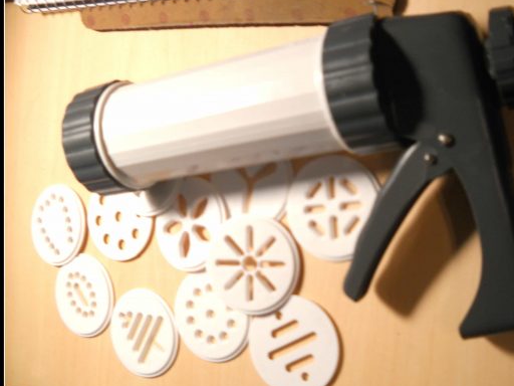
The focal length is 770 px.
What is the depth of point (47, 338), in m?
0.542
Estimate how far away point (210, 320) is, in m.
0.469
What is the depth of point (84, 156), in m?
0.442
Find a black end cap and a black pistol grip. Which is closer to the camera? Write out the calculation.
Black end cap: pixel (86, 144), depth ≈ 44.0 cm
Black pistol grip: pixel (465, 145), depth ≈ 38.0 cm
Depths: 38.0 < 44.0
Closer: black pistol grip
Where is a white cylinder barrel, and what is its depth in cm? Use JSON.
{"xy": [220, 117], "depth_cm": 40.4}
